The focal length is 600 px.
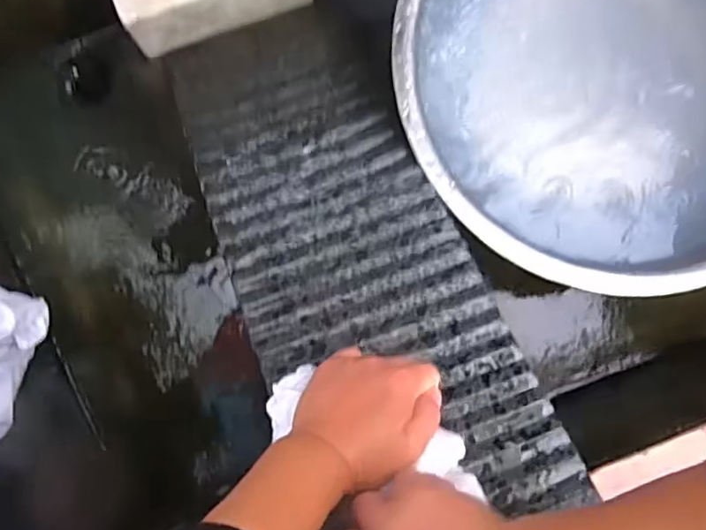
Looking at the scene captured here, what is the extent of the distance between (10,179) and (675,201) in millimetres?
721

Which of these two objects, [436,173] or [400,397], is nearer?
[400,397]

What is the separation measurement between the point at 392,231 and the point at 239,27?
31.5cm

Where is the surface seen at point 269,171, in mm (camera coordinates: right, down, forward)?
(-83, -91, 586)

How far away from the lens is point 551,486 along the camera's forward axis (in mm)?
449

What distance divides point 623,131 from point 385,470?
1.460 ft

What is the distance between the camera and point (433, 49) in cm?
60.2

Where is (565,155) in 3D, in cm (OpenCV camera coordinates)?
(21.4, -11.1, 61.9)

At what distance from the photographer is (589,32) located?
0.633m

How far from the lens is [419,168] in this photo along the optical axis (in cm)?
57.5

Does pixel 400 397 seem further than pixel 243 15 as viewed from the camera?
No

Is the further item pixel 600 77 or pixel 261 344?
pixel 600 77

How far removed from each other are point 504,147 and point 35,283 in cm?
54.5

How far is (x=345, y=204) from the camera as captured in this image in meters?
0.564

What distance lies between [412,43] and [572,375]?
416 mm

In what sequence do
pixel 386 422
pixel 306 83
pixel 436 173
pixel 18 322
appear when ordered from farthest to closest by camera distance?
pixel 306 83
pixel 436 173
pixel 18 322
pixel 386 422

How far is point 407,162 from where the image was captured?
0.580 m

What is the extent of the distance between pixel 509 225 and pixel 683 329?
1.028 feet

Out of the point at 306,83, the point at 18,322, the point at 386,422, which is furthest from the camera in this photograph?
the point at 306,83

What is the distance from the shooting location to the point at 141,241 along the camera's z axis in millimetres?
690

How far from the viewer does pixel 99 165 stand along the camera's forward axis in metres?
0.687

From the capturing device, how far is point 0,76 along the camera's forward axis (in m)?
0.649

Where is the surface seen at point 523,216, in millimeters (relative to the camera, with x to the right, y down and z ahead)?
(170, -48, 609)
